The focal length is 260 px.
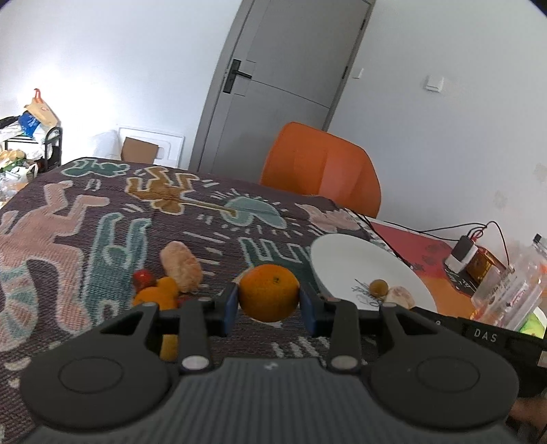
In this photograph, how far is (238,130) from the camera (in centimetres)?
161.1

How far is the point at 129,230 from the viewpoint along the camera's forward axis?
280 millimetres

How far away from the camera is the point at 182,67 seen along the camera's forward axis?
1290mm

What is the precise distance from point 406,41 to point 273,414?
1.672 metres

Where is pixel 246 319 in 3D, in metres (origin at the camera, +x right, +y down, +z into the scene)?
(-0.023, 0.089, 0.238)

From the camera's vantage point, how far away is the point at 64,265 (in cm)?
19.2

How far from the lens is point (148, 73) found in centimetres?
124.9

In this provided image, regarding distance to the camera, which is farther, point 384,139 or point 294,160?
point 384,139

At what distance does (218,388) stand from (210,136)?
1.705 meters

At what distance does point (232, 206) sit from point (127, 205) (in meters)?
0.175

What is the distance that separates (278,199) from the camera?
1.711 feet

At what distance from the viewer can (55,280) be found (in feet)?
0.575

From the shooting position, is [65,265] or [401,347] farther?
[65,265]

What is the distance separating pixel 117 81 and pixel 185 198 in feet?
4.823

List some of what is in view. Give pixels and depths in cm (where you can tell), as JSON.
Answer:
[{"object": "small red fruit", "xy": [144, 277], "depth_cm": 20.8}, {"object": "orange chair", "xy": [321, 167], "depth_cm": 87.2}, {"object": "white plate", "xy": [342, 246], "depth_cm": 37.8}, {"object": "peeled segment", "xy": [181, 265], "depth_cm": 25.1}, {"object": "plastic bottle", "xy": [506, 290]}]

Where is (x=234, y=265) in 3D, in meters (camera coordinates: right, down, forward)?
(-0.043, 0.044, 0.302)

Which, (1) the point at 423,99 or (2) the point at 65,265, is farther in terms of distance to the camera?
(1) the point at 423,99

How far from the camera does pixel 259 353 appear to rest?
0.676 ft
